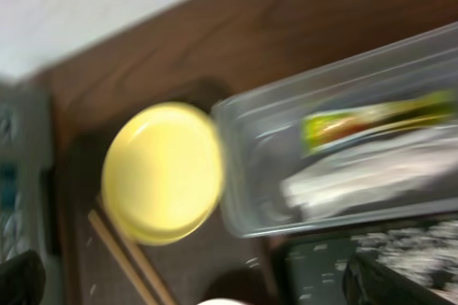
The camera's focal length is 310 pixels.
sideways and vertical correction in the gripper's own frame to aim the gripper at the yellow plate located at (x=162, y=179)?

4 centimetres left, 12 centimetres down

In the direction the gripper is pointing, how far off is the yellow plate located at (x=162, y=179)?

31 centimetres

